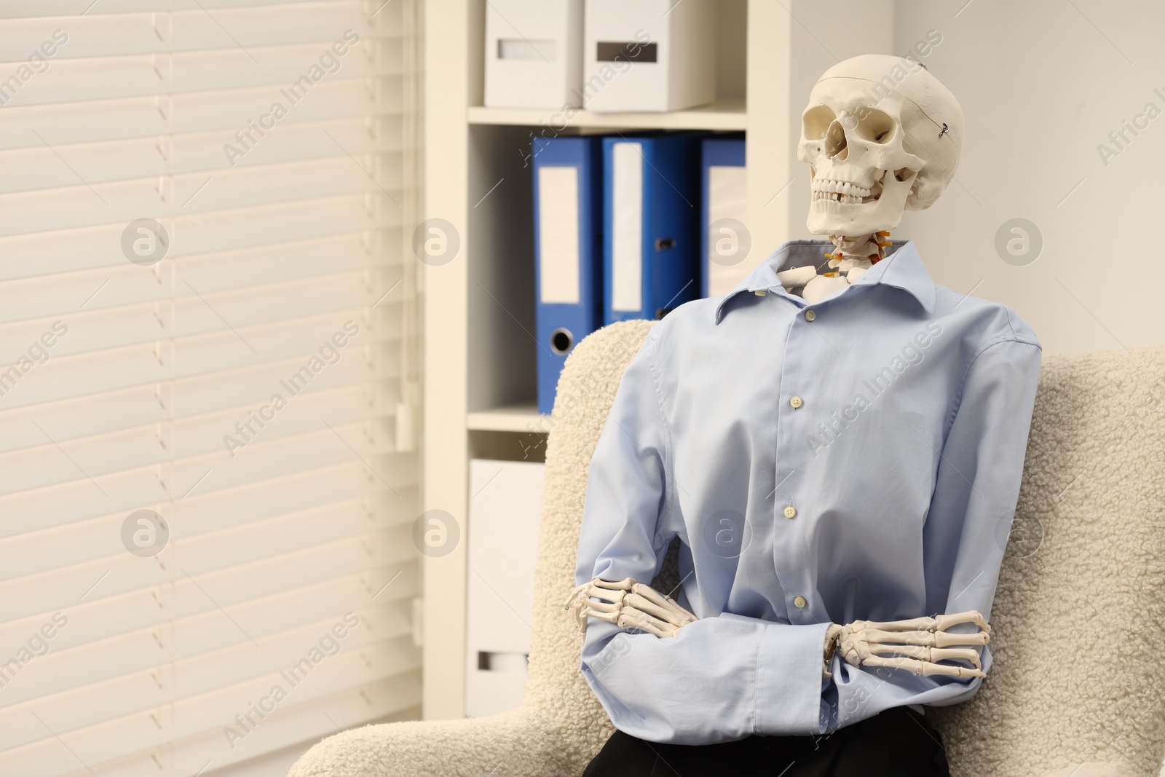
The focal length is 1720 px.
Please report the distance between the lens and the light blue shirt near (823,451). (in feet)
5.6 ft.
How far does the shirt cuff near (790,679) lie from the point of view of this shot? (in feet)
5.5 ft.
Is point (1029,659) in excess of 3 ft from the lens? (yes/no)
Yes.
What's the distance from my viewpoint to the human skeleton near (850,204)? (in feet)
5.9 ft.
